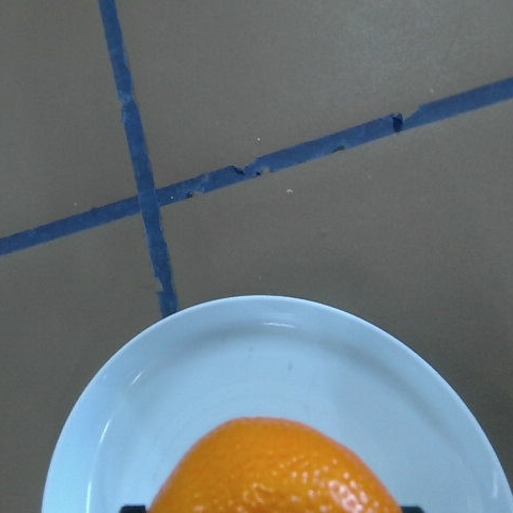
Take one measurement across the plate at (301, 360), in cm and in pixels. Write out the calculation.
Actual span ≈ 15.9 cm
Edge pixels: (76, 404), (464, 404)
Apparent span = 464 - 76 = 388 px
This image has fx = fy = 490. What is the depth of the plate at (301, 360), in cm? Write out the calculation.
Distance from the camera = focal length × actual span / apparent span = 490 × 15.9 / 388 = 20.1 cm
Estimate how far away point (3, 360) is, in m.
0.254
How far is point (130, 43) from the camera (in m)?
0.275
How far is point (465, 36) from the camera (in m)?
0.231
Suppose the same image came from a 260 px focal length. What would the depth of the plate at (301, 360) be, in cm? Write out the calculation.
Distance from the camera = focal length × actual span / apparent span = 260 × 15.9 / 388 = 10.7 cm
